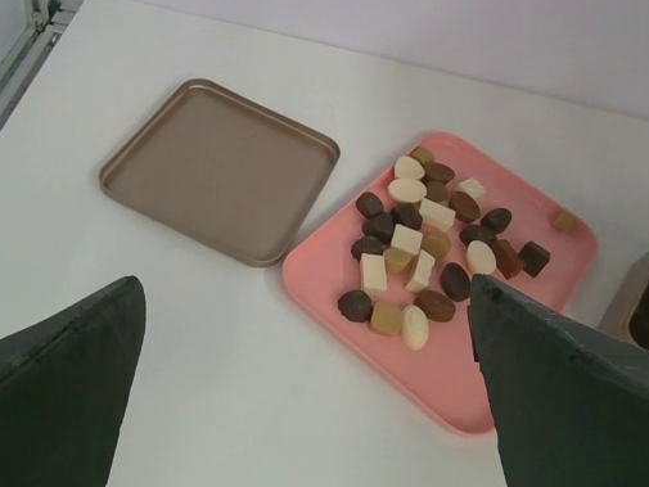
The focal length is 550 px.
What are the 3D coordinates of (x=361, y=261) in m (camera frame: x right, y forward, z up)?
(0.033, 0.495, -0.016)

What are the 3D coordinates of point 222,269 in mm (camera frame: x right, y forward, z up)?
(-88, 476, -22)

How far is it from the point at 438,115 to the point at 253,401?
1.388ft

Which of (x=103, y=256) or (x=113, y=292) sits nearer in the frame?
(x=113, y=292)

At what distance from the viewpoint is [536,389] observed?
0.351ft

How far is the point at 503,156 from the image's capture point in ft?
2.15

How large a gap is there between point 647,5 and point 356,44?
34.7cm

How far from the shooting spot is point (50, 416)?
0.313ft

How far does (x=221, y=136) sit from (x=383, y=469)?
35.1 centimetres

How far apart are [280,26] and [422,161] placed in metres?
0.26

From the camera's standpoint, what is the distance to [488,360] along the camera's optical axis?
0.13 m

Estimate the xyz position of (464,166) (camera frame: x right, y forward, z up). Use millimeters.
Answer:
(158, 624, 87)

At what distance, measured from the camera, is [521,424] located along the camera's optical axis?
114 millimetres

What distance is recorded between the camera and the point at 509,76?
2.403ft

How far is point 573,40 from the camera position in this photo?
0.69m

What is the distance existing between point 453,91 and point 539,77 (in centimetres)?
12.5

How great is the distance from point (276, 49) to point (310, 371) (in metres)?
0.42

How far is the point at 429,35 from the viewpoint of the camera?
2.259 feet

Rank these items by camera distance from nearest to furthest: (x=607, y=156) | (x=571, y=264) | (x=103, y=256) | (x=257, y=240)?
(x=103, y=256) → (x=257, y=240) → (x=571, y=264) → (x=607, y=156)

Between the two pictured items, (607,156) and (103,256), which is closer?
(103,256)

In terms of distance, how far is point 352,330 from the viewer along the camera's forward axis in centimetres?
46.7

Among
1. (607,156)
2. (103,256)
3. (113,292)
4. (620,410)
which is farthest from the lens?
(607,156)

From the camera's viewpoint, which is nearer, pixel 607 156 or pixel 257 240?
pixel 257 240
